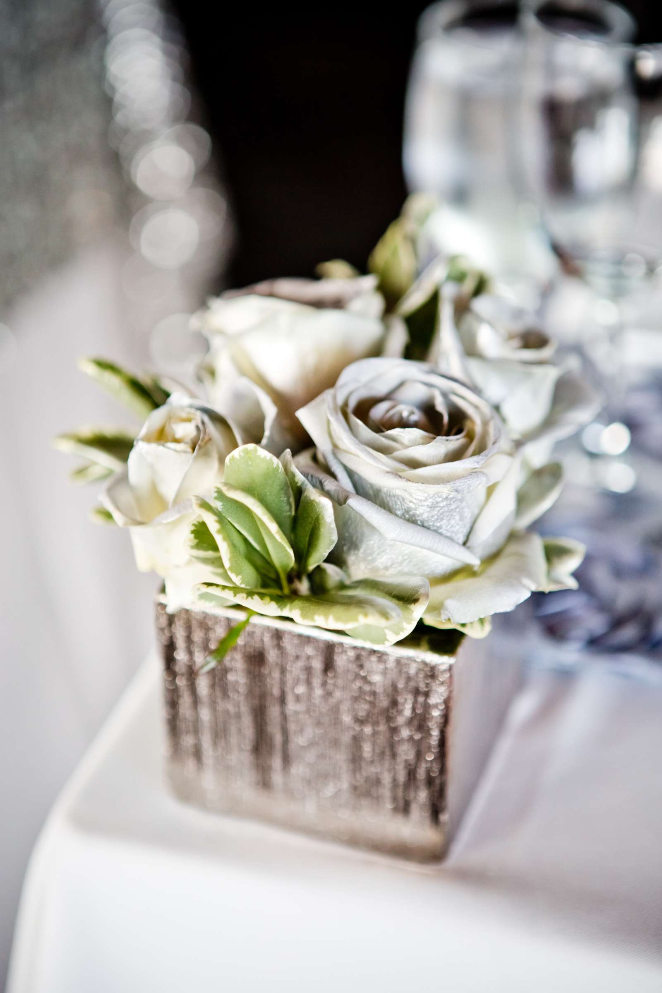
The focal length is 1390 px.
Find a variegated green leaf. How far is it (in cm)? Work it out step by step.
Pixel: (339, 606)
Edge pixels: (198, 596), (423, 610)
Size in pixels = √((423 - 198)² + (610 - 596)²) = 225 px
Actual size ≈ 6.6 cm
Distance = focal length · actual size / size in pixels = 1390 · 6.6 / 225 = 40.8 cm
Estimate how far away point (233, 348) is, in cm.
45.3
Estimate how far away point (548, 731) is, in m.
0.54
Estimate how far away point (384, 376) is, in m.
0.43
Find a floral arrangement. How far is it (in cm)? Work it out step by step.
Pixel: (349, 451)
Edge pixels: (75, 479), (591, 411)
Size in pixels = √((591 - 75)² + (479 - 411)²) = 520 px
Actual size ≈ 16.1 cm
Distance = focal length · actual size / size in pixels = 1390 · 16.1 / 520 = 43.0 cm
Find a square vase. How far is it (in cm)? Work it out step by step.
Pixel: (332, 729)
Edge pixels: (166, 705), (488, 750)
Size in pixels = √((488 - 166)² + (750 - 705)²) = 325 px
Actual size ≈ 10.9 cm
Distance = focal length · actual size / size in pixels = 1390 · 10.9 / 325 = 46.6 cm
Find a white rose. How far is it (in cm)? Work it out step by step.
Pixel: (428, 488)
Edge pixels: (339, 378), (521, 599)
Size in pixels = √((521 - 339)² + (599 - 378)²) = 286 px
Actual size ≈ 8.6 cm
Distance = focal length · actual size / size in pixels = 1390 · 8.6 / 286 = 41.8 cm
